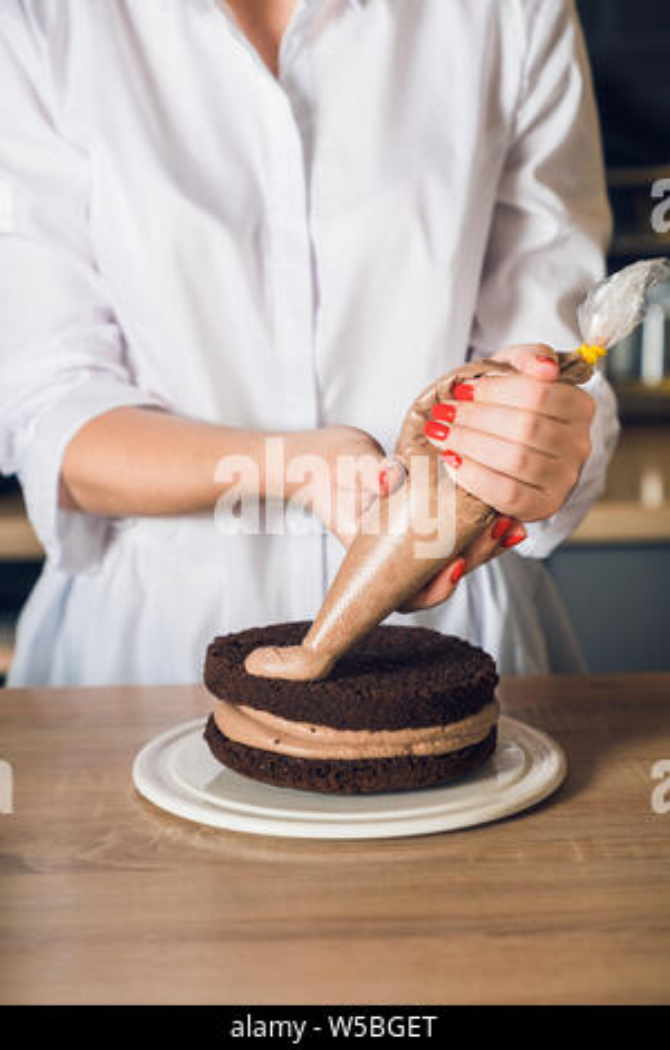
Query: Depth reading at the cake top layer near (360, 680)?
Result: 111.0 cm
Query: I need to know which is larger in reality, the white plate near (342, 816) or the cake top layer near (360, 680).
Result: The white plate
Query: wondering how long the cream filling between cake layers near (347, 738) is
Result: 16.6 cm
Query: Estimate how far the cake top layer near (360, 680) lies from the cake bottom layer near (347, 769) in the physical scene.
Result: 5.7 cm
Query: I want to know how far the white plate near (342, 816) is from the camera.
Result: 106.0 cm
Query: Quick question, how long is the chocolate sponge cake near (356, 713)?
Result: 18.1 cm
